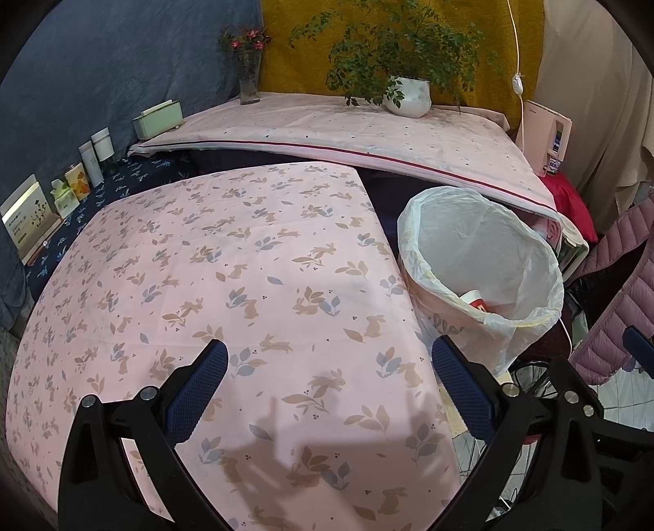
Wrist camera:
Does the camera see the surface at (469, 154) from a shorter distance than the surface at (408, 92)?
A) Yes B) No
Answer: A)
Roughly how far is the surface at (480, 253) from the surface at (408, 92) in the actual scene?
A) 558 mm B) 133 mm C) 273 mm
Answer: A)
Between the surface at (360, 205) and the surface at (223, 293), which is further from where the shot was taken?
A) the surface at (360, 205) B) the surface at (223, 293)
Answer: A)
